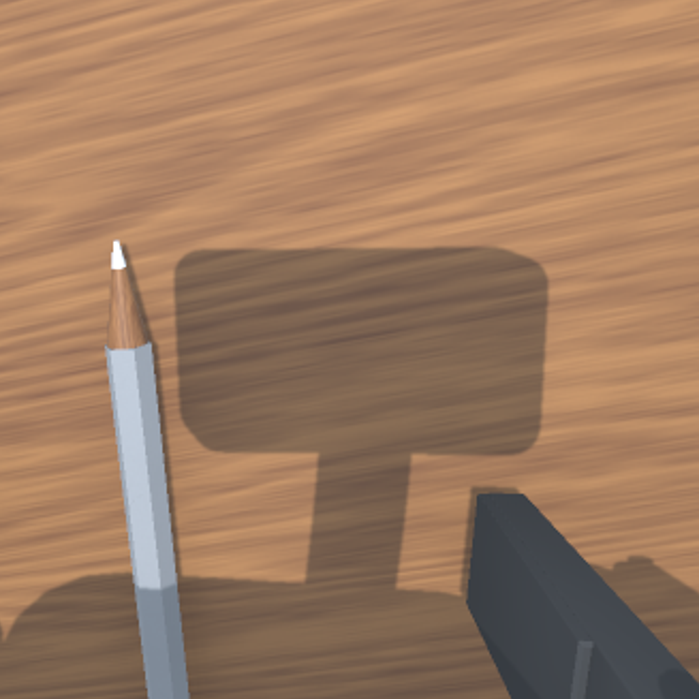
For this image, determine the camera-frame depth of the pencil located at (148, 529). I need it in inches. Measured from the camera, the pencil located at (148, 529) is 4.4 in away.
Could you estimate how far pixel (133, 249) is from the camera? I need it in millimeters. The camera is separated from pixel (133, 249) by 104 mm.
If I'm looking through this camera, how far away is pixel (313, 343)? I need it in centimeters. Looking through the camera, pixel (313, 343) is about 11.3 cm away.
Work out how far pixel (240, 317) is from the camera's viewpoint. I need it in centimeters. From where the picture was taken, pixel (240, 317) is about 11.0 cm away.
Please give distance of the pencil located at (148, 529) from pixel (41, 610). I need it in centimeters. As the crow flies, the pencil located at (148, 529) to pixel (41, 610) is 3.8 cm.
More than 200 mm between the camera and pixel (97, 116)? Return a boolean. false
